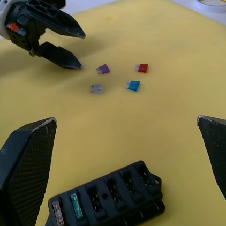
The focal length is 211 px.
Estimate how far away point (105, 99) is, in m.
0.266
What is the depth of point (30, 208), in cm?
7.0
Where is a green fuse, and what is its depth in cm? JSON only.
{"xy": [76, 205], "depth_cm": 16.3}
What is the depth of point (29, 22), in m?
0.258
